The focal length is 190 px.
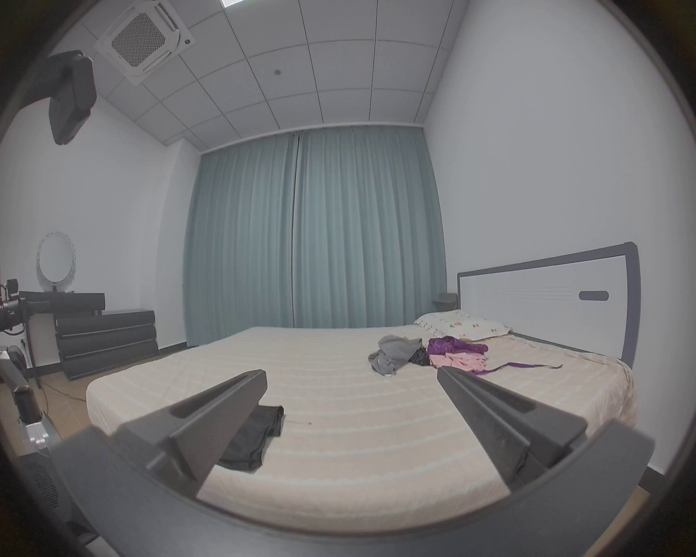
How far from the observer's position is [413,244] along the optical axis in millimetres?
1984

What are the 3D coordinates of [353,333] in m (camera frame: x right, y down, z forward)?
(0.047, 0.427, 1.452)

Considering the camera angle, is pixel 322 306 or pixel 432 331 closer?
pixel 432 331

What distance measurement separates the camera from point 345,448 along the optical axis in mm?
329

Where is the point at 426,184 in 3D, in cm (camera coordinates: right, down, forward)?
(94.7, -112.4, 200.6)

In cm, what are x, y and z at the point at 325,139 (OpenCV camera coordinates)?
(-29.0, -181.0, 209.4)

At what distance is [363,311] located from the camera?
1961 mm

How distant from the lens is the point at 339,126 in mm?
2087

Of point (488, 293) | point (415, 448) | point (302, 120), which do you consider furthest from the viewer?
point (302, 120)

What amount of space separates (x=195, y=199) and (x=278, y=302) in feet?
6.60

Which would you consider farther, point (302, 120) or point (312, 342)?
point (302, 120)

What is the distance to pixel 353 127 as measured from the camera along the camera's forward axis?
2.09 metres

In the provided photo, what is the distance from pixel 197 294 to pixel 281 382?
7.220 feet

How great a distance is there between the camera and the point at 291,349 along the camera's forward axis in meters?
1.06

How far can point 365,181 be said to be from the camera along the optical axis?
203.6 centimetres

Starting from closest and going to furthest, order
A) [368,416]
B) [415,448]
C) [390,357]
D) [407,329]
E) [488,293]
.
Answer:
[415,448]
[368,416]
[390,357]
[488,293]
[407,329]

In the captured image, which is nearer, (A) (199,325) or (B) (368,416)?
(B) (368,416)

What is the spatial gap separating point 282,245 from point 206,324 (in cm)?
142.9

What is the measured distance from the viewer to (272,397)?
1.747ft

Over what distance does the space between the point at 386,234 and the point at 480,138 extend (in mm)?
1276

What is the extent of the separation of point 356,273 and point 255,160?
2.03 metres

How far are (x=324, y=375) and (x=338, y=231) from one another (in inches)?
62.73

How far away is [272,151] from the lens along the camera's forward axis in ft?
6.93
